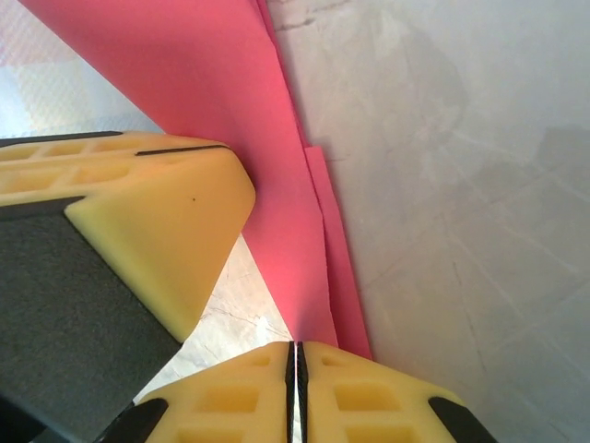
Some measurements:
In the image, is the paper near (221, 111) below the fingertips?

no

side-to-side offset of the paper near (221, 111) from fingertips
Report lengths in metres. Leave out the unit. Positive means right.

-0.018

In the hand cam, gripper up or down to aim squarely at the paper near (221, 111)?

up

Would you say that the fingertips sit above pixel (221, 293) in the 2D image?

no

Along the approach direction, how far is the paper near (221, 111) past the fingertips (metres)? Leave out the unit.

0.019

